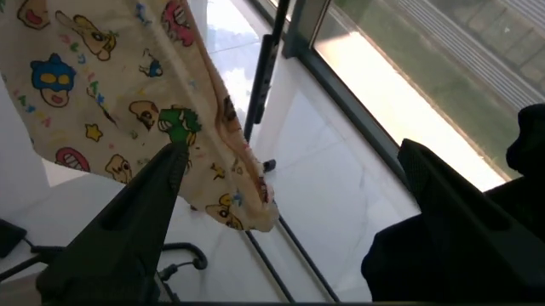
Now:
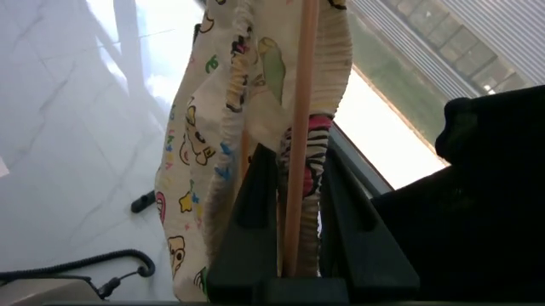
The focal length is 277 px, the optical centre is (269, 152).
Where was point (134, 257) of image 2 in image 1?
[189, 250]
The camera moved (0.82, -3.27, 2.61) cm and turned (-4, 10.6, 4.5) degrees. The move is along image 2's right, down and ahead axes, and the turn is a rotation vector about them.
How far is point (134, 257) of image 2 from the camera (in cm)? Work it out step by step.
Match in image 1: (189, 250)
Lens distortion: small
Corrected for the turn = (189, 250) rotated by (4, -10.6, -4.5) degrees = (140, 243)
Parallax in y = 243 - 257 = -14 px
Pixels from centre = 243 - 152 = 91 px
Depth = (focal length * move down - pixels from centre * move ahead) / parallax = (277 * (-3.27) - 91 * 2.61) / (-14) = (-905.79 - 237.51) / (-14) = -1143.3 / (-14) = 81.7 cm
